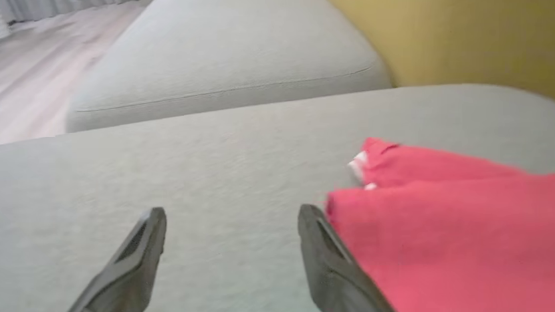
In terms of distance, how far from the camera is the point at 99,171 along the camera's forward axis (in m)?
0.273

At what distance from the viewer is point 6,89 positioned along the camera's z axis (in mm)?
1619

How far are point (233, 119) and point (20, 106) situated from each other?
157.5cm

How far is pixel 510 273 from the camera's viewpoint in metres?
0.160

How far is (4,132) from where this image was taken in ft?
3.936

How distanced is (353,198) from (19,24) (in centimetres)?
422.2

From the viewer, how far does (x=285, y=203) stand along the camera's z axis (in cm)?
22.9

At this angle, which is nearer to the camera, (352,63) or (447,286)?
(447,286)

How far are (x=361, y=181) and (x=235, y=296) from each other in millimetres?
124

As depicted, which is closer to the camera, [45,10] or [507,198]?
[507,198]

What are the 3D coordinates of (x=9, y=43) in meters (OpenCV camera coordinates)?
(-2.194, -0.946, 2.477)

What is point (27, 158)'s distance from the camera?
1.022ft

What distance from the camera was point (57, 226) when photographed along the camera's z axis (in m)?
0.216

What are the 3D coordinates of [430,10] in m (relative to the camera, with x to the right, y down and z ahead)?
(0.202, -0.194, 0.492)

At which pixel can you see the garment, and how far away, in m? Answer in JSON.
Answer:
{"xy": [467, 270], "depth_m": 0.163}

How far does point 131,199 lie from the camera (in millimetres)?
237

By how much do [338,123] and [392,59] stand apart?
31.6cm

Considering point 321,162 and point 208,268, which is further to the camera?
point 321,162
